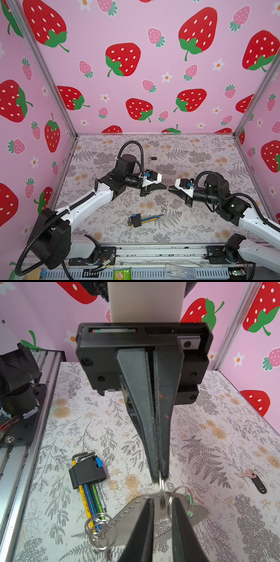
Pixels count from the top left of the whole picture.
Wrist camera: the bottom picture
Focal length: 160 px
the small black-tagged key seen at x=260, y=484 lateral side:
right
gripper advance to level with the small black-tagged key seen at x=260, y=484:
21.7 centimetres
